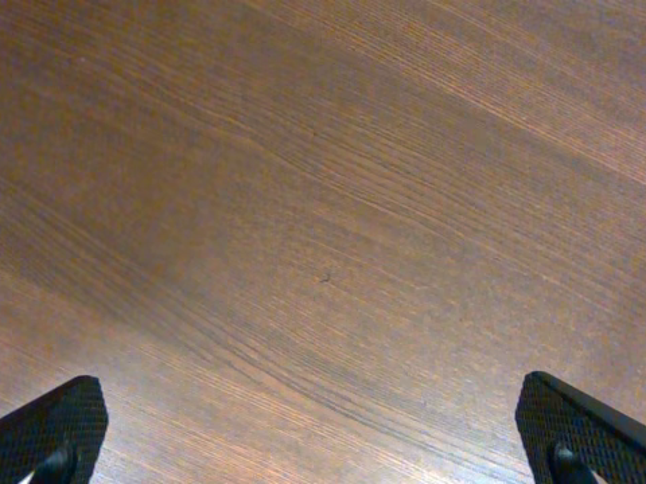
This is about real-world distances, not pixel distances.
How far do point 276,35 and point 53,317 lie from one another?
11.43 inches

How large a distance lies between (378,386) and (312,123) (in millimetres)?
217

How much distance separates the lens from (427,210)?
350 mm

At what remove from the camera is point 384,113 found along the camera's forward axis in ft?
1.146

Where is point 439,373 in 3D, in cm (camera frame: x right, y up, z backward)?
(9.3, -10.5, -35.0)

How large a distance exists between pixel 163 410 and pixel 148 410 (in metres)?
0.012

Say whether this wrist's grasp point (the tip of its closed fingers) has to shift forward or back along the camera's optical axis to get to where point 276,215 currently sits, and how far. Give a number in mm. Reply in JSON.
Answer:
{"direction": "forward", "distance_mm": 254}

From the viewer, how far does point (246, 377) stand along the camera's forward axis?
0.349 metres

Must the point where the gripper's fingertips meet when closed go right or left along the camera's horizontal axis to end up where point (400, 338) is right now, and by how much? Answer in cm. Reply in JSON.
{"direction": "right", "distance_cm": 6.4}

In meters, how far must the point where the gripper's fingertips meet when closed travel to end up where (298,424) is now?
0.278

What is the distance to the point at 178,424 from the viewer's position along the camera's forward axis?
34.8cm

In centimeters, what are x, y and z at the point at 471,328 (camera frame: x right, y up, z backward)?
(11.8, -6.9, -35.0)

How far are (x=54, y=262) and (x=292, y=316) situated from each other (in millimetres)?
197

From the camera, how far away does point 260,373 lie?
349 mm

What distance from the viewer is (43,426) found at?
7.3 centimetres

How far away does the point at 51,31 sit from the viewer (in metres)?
0.347

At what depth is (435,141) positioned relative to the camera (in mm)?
350

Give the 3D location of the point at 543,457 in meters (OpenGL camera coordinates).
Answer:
(0.044, -0.043, -0.087)

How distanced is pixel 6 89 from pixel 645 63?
515 millimetres

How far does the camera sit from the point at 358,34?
13.74 inches

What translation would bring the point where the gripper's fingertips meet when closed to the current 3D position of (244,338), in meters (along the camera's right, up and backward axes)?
(-0.061, -0.043, -0.253)

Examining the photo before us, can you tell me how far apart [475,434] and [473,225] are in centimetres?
16.8
